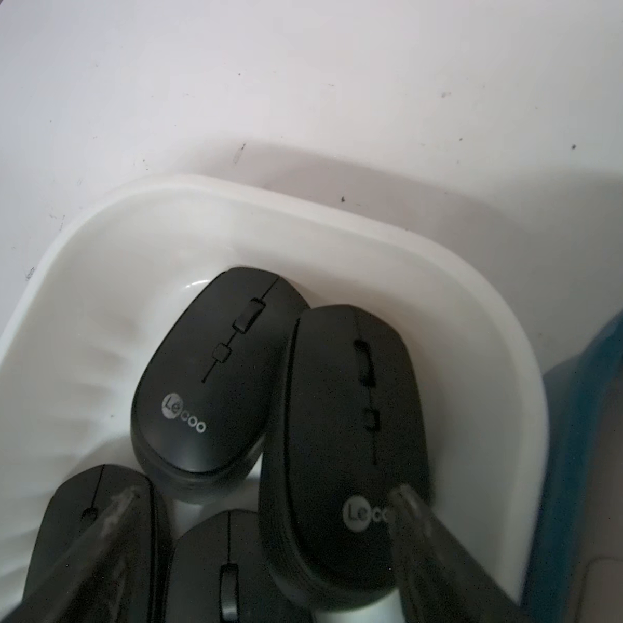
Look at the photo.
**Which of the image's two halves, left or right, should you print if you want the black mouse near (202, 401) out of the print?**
Right

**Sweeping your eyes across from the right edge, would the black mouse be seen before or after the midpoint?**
After

